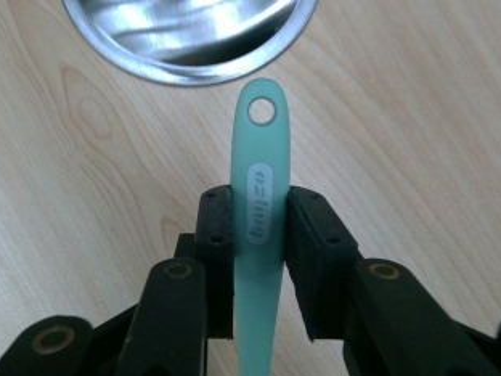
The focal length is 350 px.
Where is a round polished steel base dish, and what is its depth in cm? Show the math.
Position in the image: (180, 42)
Endpoints: (89, 42), (291, 42)
Apparent size = 291 − 89 = 202 px
True size ≈ 10.9 cm
Distance from the camera = focal length × true size / apparent size = 350 × 10.9 / 202 = 18.9 cm
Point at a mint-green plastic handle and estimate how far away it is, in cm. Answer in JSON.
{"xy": [260, 140], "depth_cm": 9.3}
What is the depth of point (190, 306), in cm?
6.0
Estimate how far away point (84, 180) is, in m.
0.18
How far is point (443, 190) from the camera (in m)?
0.19
